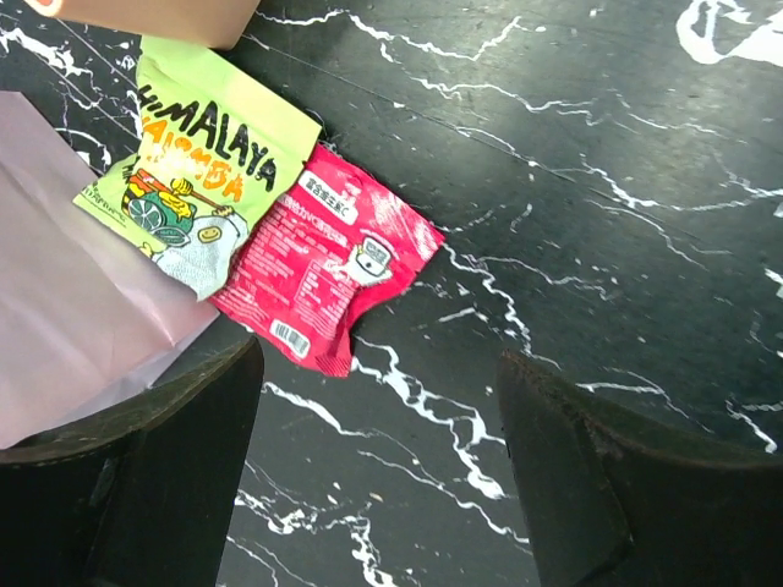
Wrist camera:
If the hand keeps moving straight where it points, how far until the fingertips are level with the pink snack at column 321, row 273? Answer: 6.6 centimetres
What is the remaining forward travel for the fingers to reach the paper bag at column 61, row 307? Answer: 3.6 centimetres
Please check if the fingers are aligned to the pink snack at column 321, row 273 within 3 centimetres. (Y/N) Answer: N
Estimate the left/right move needed to align the gripper with the paper bag at column 61, row 307. Answer: Left by 12.6 centimetres
